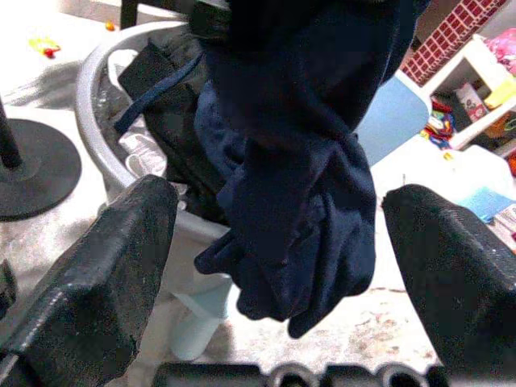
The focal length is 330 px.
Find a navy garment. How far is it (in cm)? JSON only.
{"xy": [298, 201], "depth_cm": 17.7}
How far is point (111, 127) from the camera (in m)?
0.31
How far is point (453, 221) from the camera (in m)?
0.08
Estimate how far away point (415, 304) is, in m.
0.09
